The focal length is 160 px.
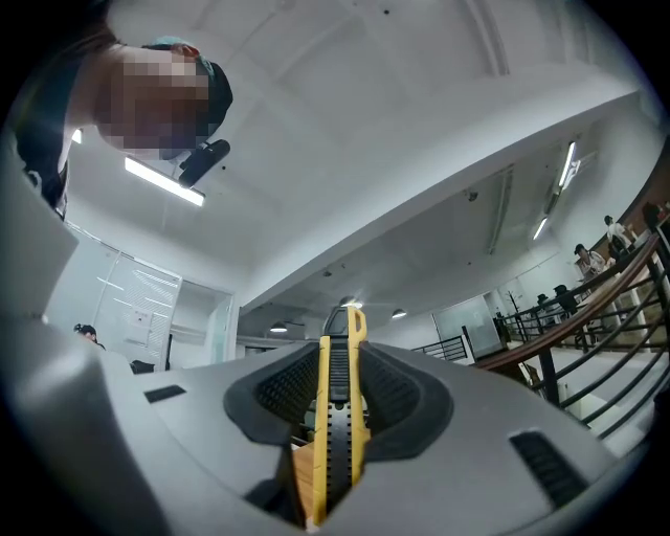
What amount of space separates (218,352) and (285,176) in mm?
3305

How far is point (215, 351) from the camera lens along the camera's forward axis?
2378 mm

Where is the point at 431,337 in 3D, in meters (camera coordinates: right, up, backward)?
(4.130, -3.091, -5.924)

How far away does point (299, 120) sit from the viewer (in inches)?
67.01

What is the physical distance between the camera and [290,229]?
243.4 cm

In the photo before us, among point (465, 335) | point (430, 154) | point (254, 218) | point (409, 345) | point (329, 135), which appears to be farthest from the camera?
point (409, 345)

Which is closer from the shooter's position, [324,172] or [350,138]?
[350,138]

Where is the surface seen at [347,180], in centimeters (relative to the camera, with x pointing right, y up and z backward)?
(13.3, 109.6, -186.8)

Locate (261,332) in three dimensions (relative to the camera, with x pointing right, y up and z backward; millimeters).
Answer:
(-2691, -2355, -5097)

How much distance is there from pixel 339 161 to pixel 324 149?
309mm

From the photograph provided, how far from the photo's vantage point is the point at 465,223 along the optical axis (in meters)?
3.504

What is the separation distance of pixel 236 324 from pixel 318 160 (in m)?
3.067

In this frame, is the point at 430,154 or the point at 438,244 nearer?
the point at 430,154

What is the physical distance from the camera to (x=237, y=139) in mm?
1725

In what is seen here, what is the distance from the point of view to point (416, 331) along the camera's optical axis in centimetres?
635.6

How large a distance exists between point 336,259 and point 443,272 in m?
5.595

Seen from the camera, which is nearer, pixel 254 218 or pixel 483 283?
pixel 254 218

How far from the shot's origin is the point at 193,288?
7.651 feet

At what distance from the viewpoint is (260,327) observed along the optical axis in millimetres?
5139

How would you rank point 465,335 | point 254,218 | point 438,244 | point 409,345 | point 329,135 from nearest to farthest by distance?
point 329,135, point 254,218, point 438,244, point 465,335, point 409,345

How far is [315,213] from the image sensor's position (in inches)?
81.76

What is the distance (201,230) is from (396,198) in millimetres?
3744

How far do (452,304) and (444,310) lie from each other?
0.631m
